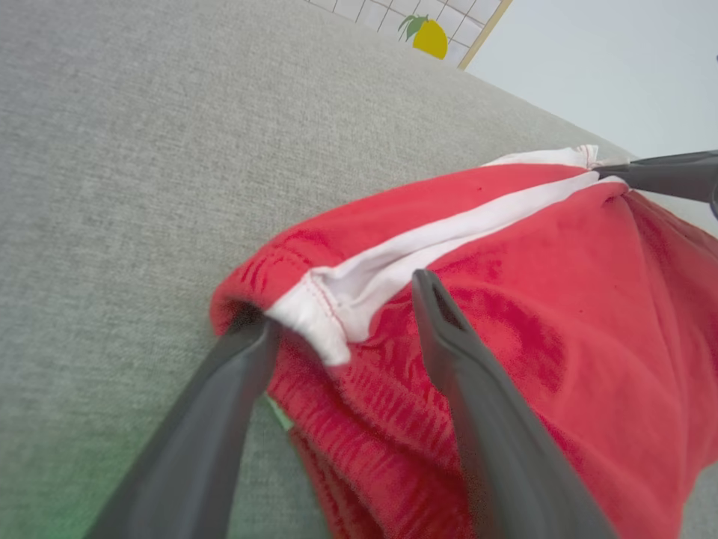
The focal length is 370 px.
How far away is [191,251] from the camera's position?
0.10m

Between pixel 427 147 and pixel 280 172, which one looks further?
pixel 427 147

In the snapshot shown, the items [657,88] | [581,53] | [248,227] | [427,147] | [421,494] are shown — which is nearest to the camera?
[421,494]

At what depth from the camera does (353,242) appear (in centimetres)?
11.6

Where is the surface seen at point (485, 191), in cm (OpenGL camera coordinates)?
(5.4, 3.4, -16.1)

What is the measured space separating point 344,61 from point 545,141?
0.16 metres

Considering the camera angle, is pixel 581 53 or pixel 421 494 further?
pixel 581 53

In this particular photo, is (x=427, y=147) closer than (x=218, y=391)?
No

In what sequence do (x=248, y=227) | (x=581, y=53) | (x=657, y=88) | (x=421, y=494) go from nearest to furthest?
(x=421, y=494)
(x=248, y=227)
(x=581, y=53)
(x=657, y=88)

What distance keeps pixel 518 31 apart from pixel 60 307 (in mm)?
1052

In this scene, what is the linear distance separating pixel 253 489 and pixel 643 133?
4.810 ft

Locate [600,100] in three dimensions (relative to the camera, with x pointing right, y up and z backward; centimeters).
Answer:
(67.5, 47.2, -102.5)

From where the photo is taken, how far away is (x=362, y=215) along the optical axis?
12.3cm

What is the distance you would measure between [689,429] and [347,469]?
0.495 feet

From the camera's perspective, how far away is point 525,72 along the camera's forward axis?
3.076 feet

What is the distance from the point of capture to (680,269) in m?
0.21

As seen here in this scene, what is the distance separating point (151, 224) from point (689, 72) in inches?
54.35

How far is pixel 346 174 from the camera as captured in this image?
151 millimetres

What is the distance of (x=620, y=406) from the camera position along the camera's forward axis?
5.02 inches

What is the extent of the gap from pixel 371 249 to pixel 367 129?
85 mm

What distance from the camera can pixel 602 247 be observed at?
194 mm

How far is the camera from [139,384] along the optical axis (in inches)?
3.30

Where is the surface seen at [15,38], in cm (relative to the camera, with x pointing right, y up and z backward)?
(-12.1, 8.2, -11.2)
